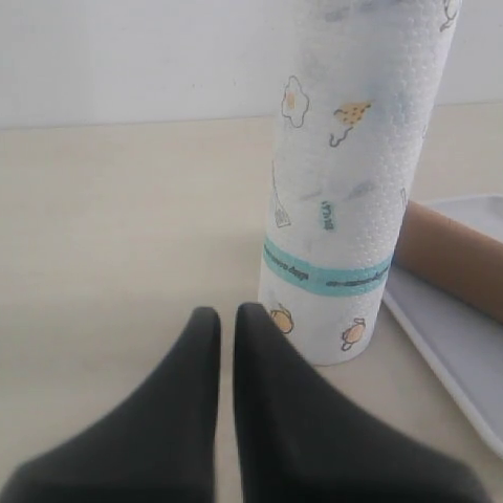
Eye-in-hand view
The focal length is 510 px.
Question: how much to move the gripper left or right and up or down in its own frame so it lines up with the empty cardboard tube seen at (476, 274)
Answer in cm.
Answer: Right: 17.2 cm, down: 8.5 cm

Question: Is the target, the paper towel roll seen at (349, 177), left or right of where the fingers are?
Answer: Right

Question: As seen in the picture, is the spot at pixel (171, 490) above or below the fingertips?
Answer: Below

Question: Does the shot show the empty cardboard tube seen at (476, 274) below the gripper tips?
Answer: No

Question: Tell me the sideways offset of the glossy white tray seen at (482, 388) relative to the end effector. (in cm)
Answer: Right: 15.7 cm

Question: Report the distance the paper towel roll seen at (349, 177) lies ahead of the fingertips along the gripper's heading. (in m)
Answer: 0.156 m

